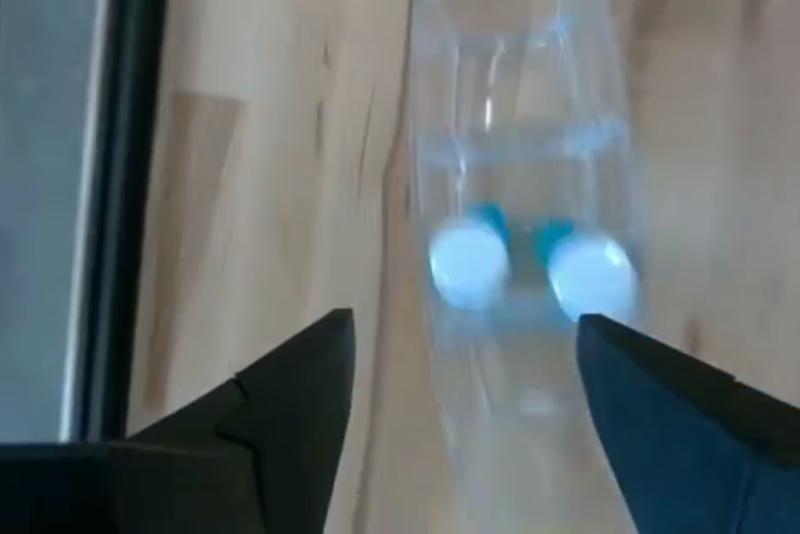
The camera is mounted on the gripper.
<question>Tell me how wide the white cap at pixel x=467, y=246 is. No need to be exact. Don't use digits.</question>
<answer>one inch</answer>
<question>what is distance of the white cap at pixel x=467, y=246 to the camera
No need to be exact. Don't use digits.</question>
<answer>seven inches</answer>
